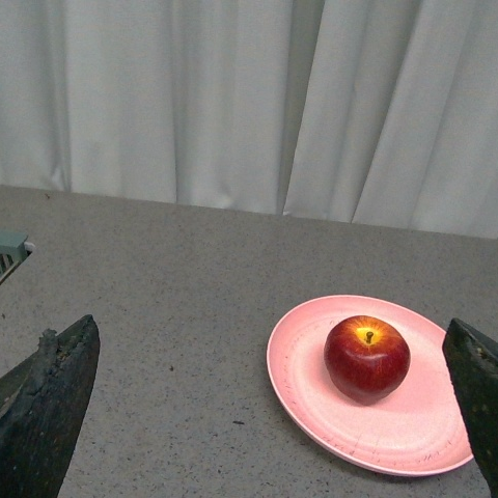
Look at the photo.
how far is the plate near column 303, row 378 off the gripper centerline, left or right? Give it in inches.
2.7 inches to the right.
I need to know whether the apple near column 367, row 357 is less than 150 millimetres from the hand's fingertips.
No.
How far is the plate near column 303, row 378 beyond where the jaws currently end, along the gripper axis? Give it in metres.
0.238 metres.
